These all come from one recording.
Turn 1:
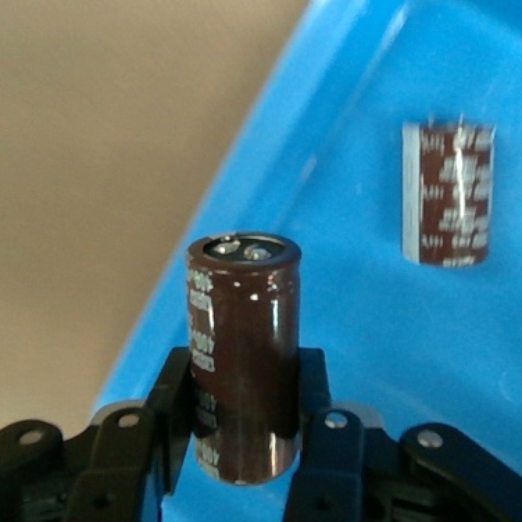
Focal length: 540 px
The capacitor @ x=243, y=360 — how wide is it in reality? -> 2.8 centimetres
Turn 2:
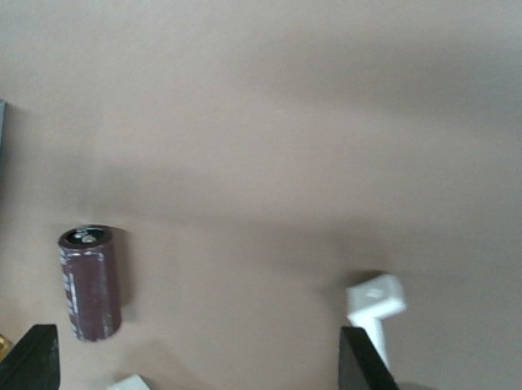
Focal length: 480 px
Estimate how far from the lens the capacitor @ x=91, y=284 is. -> 26.4 centimetres
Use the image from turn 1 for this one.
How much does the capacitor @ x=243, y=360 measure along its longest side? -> 6.5 centimetres
